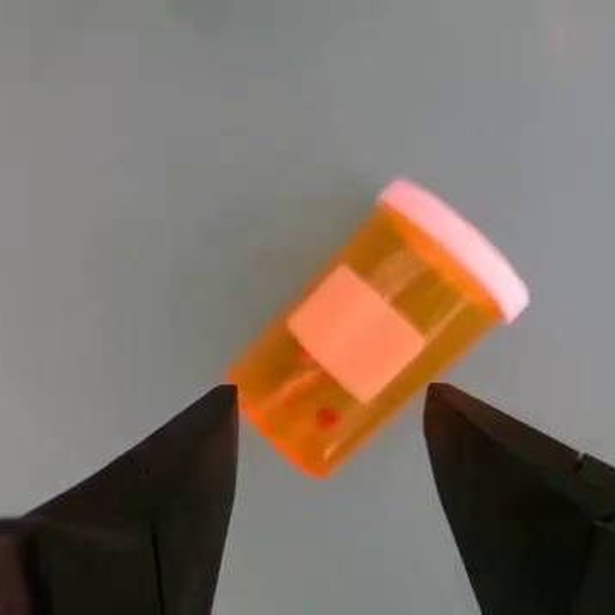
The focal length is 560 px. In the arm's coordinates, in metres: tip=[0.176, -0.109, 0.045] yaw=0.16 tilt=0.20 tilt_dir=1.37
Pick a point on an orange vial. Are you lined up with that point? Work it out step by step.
Orange vial: at (386, 325)
Going straight down, the gripper lands at: (316, 380)
Gap right in the image ≈ 0.015 m
Gap up in the image ≈ 0.013 m
Image right, in the arm's axes = (cos(yaw), sin(yaw)) = (cos(0.16), sin(0.16)) = (0.987, 0.159)
Image up, in the arm's axes = (-sin(yaw), cos(yaw)) = (-0.159, 0.987)
Move = gap right × image right + gap up × image up = 0.015 × (0.987, 0.159) + 0.013 × (-0.159, 0.987) = (0.013, 0.015) m
Target = tip + move = (0.176, -0.109) + (0.013, 0.015) = (0.189, -0.094) m
Length of the move = √(0.013² + 0.015²) = 0.01985 m
Lined up (within 0.02 m)? 0.01985 < 0.02, so yes
